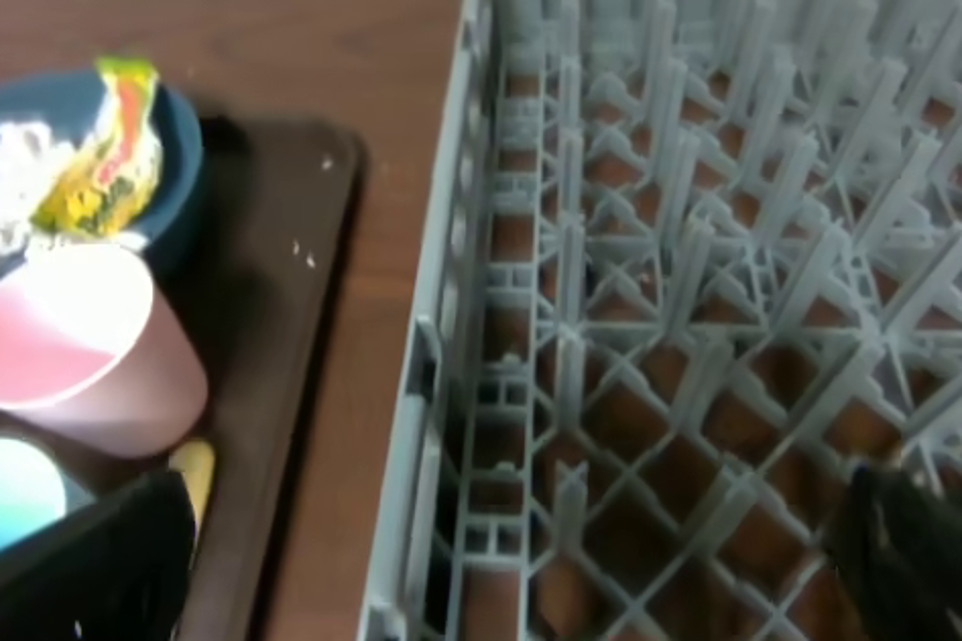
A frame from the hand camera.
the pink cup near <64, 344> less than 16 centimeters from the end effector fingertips no
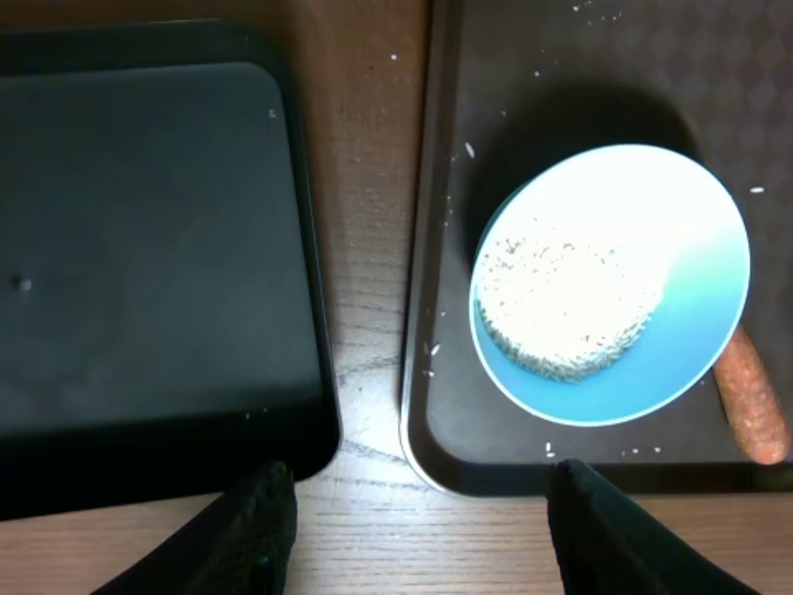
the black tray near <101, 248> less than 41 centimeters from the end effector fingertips yes
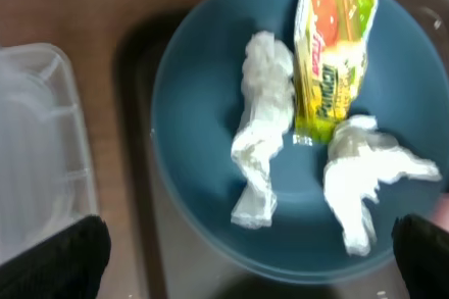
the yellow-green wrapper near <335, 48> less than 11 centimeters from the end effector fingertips no
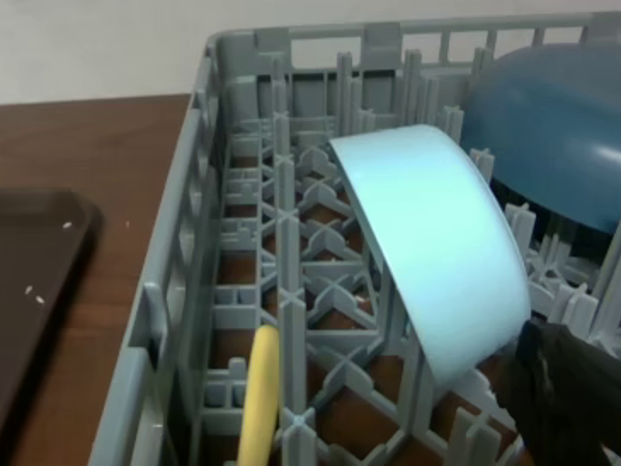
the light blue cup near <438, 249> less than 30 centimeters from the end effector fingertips yes
